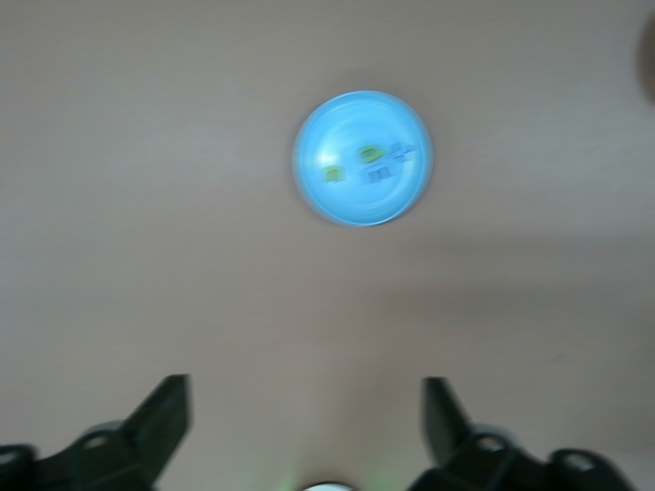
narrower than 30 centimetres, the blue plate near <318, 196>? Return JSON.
{"value": true}
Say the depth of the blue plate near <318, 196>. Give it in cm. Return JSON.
{"value_cm": 61.1}
